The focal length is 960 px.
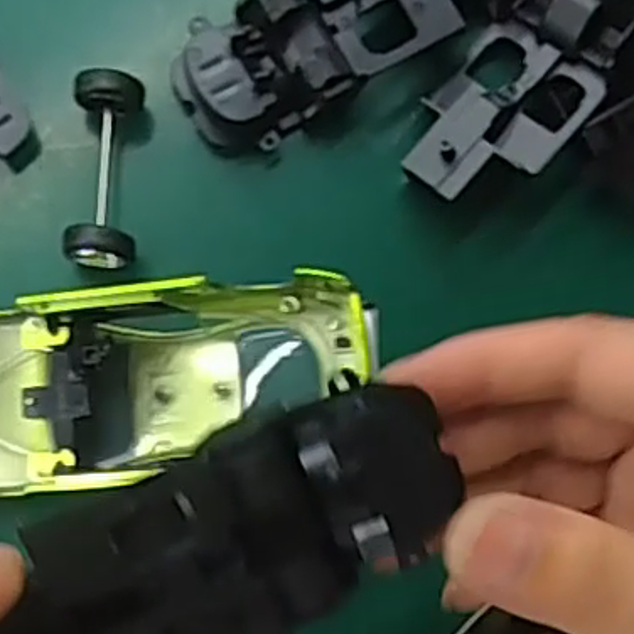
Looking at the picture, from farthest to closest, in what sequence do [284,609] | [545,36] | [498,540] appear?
1. [545,36]
2. [284,609]
3. [498,540]

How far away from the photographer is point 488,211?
11.82 inches

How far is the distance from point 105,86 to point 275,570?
16.1 cm

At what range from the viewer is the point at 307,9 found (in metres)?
0.292

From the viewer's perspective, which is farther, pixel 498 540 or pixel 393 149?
pixel 393 149

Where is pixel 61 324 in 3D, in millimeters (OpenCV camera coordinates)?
(-71, 3, 271)

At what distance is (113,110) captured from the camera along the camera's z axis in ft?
0.942

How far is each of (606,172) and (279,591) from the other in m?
0.180

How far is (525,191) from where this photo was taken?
300 millimetres

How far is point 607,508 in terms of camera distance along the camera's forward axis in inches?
8.65

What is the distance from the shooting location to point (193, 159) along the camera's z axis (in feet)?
0.993

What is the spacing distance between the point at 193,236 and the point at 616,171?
0.132 meters

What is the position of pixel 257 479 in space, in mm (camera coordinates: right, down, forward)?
(-11, 31, 182)

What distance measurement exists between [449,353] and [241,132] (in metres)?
0.118

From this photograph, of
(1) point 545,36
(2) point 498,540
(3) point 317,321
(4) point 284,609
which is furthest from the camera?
(1) point 545,36

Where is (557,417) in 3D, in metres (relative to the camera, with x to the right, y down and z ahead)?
(0.053, 0.022, 0.208)

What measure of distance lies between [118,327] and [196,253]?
0.122ft

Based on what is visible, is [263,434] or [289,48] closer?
[263,434]

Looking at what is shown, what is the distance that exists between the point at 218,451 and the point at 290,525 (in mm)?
22

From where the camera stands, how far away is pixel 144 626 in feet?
0.584

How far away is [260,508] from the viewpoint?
0.182 metres

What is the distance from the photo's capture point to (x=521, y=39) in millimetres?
301

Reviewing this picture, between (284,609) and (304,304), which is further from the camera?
(304,304)
